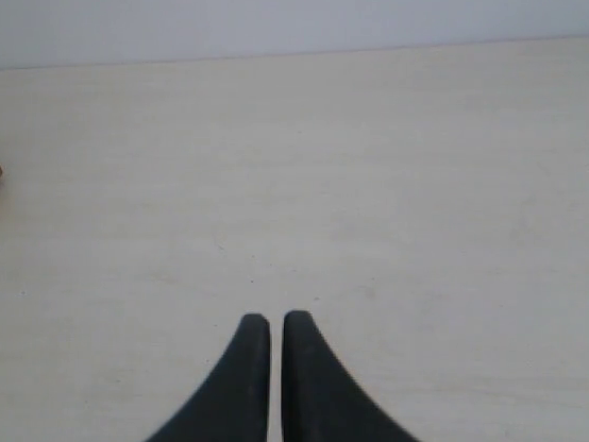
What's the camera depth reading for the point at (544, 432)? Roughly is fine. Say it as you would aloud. Ten inches.
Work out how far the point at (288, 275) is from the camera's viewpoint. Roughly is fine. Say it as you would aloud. Fourteen inches.
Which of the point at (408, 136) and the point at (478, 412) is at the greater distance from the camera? The point at (408, 136).
